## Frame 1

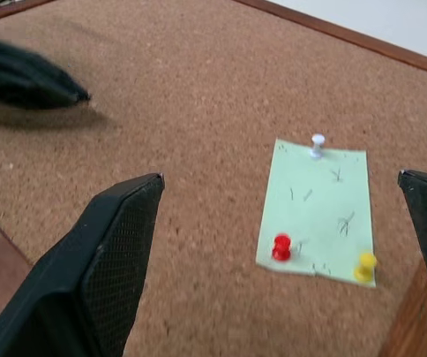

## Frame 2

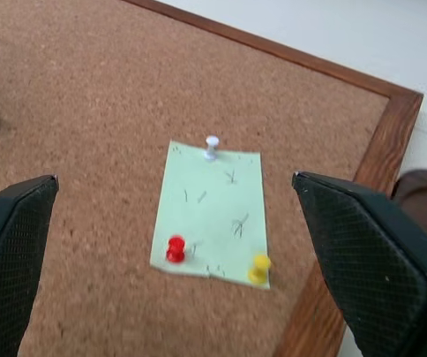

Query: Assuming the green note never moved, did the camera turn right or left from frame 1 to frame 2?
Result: right
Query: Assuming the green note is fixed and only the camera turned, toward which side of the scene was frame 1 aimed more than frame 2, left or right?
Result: left
